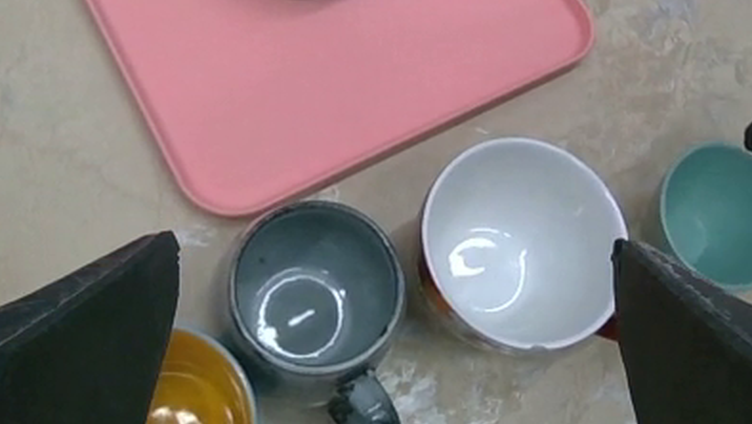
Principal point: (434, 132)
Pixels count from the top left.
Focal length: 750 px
Q1. Write the position of the teal cup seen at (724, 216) relative to the camera as x, y, z, in centimetres, using the axes x right, y down, z forward.
A1. 18.9, 5.5, 48.4

